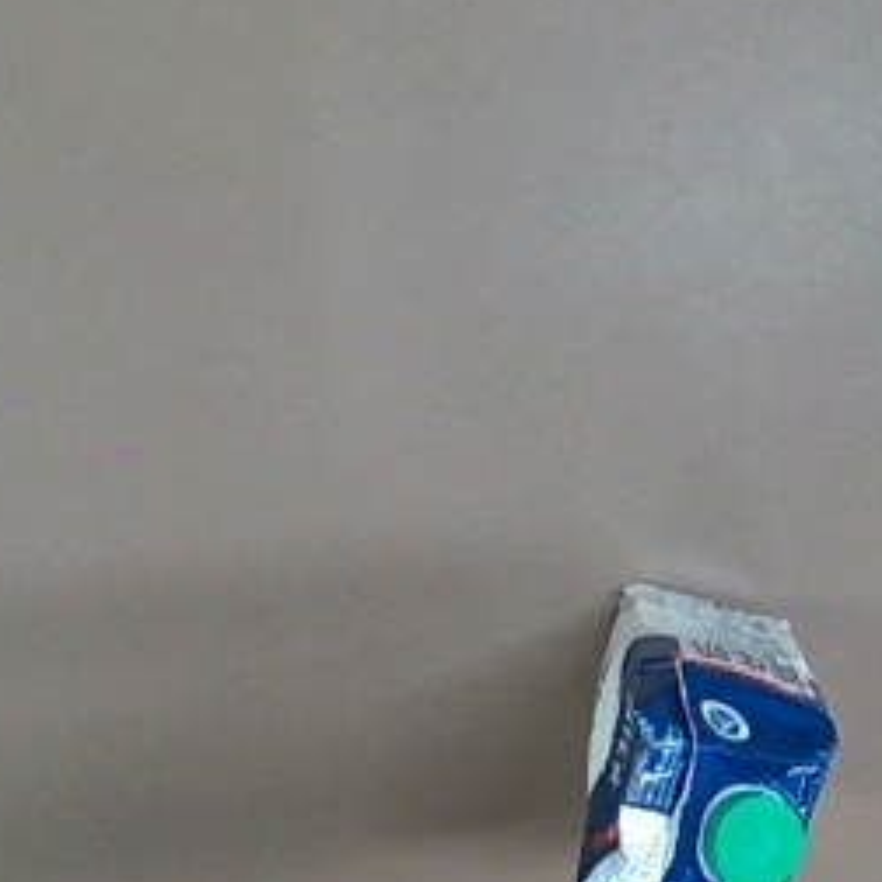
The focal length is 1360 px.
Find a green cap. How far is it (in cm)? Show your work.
Position in the image: (754, 831)
Edges: (703, 823), (797, 870)
Size in the image = √((797 − 703)² + (870 − 823)²) = 105 px
True size ≈ 3.3 cm
Distance = focal length × true size / size in the image = 1360 × 3.3 / 105 = 42.7 cm
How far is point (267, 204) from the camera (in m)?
0.582
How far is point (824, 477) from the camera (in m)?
0.600
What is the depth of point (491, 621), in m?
0.614
